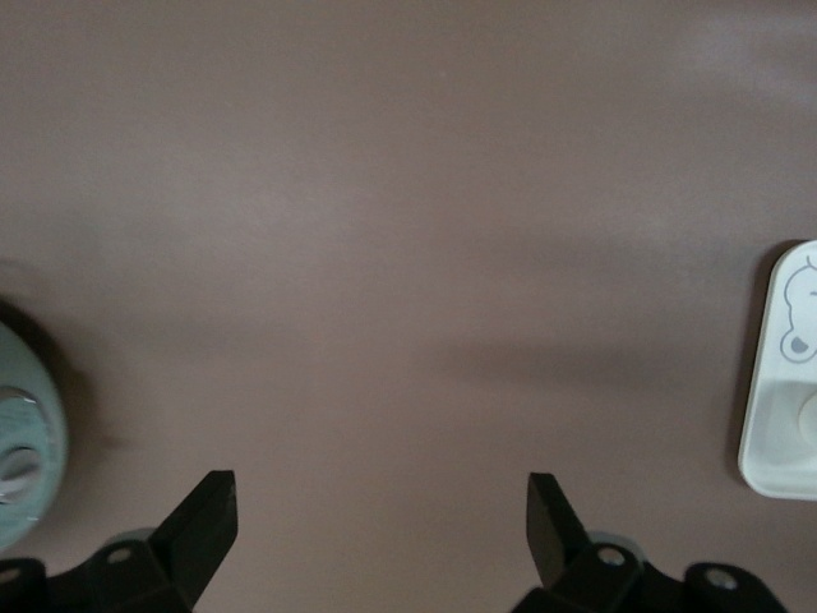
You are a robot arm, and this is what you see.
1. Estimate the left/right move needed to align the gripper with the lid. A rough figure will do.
Left 29 cm.
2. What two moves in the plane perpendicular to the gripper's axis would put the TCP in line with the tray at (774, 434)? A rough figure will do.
Right 32 cm and down 7 cm.
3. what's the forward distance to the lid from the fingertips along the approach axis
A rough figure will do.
Approx. 21 cm.
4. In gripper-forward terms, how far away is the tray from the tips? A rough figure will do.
Approx. 26 cm.
